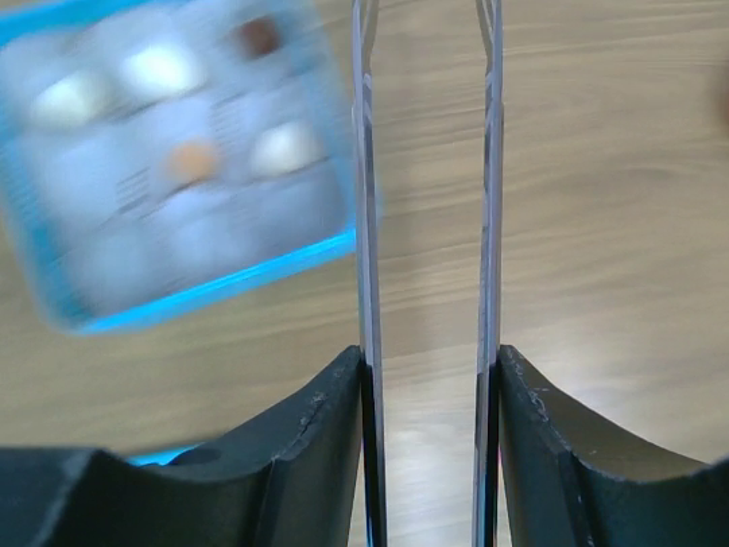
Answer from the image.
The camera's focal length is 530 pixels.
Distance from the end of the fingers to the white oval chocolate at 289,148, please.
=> 9.5 in
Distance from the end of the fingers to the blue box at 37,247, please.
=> 11.7 in
